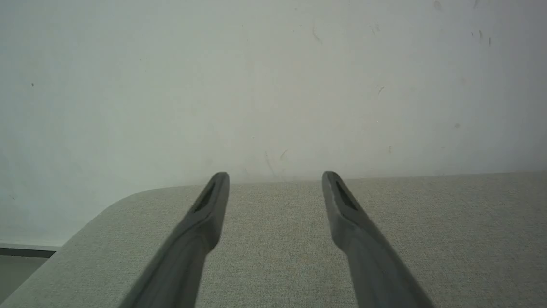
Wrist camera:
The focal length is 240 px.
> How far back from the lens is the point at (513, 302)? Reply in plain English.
Relative to the camera, the point at (513, 302) sits at a depth of 17.7 centimetres.
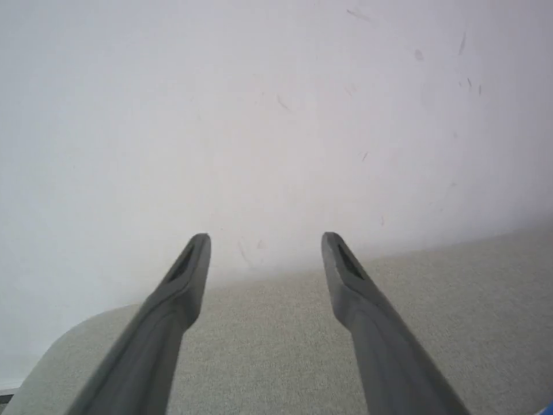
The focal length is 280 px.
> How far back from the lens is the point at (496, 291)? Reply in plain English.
Relative to the camera, the point at (496, 291) sits at a depth of 31.3 centimetres.
